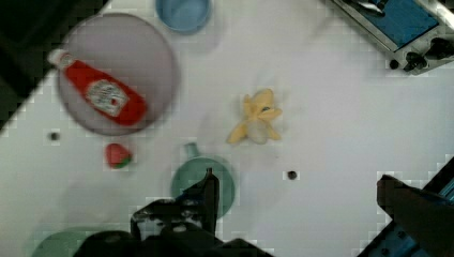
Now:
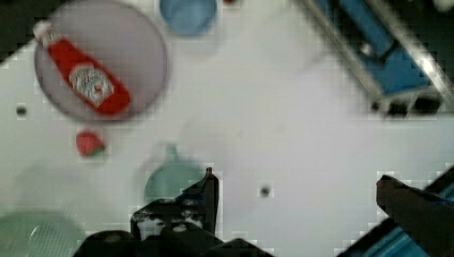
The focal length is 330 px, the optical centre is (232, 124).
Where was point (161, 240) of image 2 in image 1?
on the gripper
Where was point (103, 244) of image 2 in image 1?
on the gripper
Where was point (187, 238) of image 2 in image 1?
on the gripper
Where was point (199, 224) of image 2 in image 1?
on the gripper
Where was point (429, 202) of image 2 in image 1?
on the gripper
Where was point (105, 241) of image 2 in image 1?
on the gripper
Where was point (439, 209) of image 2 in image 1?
on the gripper
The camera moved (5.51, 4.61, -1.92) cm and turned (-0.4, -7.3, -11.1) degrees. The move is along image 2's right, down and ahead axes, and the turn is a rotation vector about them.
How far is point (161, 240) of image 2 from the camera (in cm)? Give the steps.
Same point in image 1: it moves with the camera, so can't triangulate
Depth by eye ≈ 9.8 cm
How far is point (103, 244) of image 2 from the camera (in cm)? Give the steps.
Same point in image 1: it moves with the camera, so can't triangulate
Depth by eye ≈ 8.9 cm
